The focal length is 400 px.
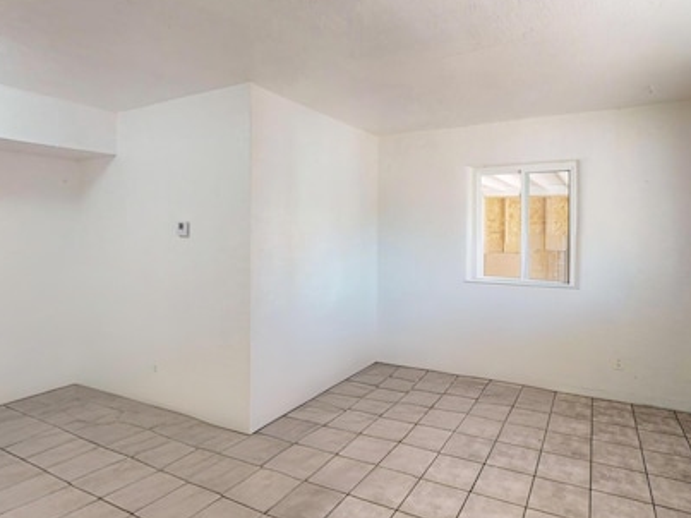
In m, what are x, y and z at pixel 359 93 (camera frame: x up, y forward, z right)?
(1.27, 3.14, 0.14)

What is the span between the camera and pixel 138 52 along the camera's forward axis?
2634 mm

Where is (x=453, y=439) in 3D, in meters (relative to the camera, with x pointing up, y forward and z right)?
(-1.28, 2.71, 0.79)

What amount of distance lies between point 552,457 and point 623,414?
101cm

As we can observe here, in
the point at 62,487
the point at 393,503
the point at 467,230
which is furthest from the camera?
the point at 467,230

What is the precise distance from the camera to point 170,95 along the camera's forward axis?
3.37m

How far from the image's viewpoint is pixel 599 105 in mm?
3031

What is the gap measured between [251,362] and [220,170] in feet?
4.69

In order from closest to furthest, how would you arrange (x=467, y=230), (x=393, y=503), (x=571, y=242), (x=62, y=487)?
(x=393, y=503), (x=62, y=487), (x=571, y=242), (x=467, y=230)

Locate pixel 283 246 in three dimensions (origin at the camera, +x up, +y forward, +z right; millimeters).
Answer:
(99, 3341, -447)

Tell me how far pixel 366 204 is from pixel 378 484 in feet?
9.23

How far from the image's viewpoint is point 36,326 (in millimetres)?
4218

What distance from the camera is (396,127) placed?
407 cm

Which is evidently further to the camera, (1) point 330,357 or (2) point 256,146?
(1) point 330,357

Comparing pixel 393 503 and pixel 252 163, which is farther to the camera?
pixel 252 163

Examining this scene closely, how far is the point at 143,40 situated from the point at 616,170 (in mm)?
3484

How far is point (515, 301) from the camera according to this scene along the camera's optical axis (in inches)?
143

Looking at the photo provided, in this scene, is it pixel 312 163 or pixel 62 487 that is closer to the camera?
pixel 62 487

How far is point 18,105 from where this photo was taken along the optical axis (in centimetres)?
346

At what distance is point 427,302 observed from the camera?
4.19 metres

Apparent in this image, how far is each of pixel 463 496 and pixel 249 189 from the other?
7.94 feet

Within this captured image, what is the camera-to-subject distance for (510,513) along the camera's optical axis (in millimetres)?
1901

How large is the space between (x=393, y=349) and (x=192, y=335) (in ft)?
6.75
